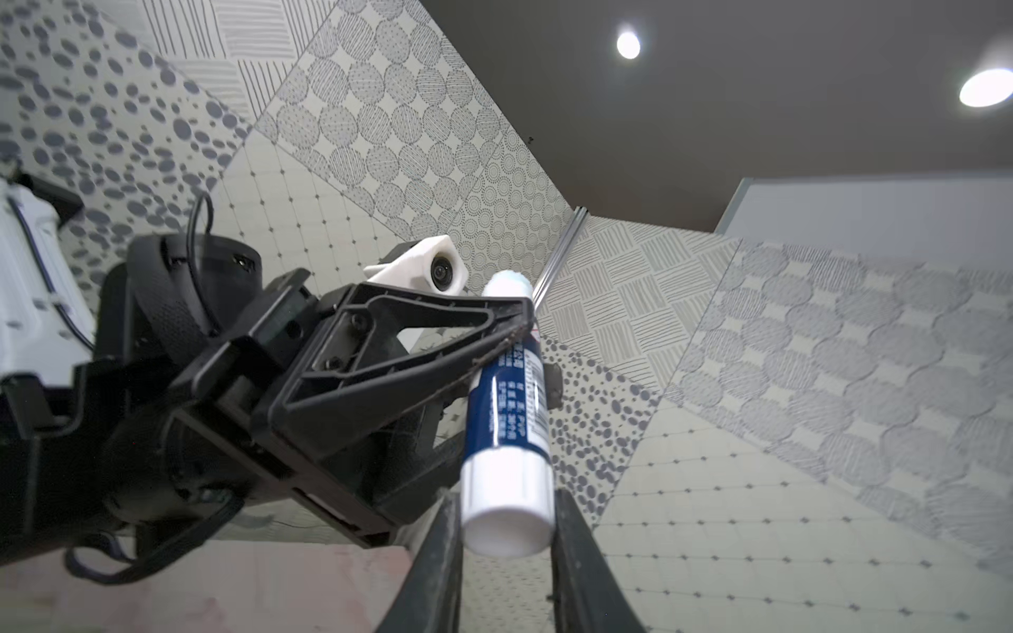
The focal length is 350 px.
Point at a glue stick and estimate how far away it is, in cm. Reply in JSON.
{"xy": [508, 499], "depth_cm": 7.8}
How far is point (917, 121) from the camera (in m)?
1.38
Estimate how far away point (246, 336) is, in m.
0.11
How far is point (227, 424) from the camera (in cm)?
10.7
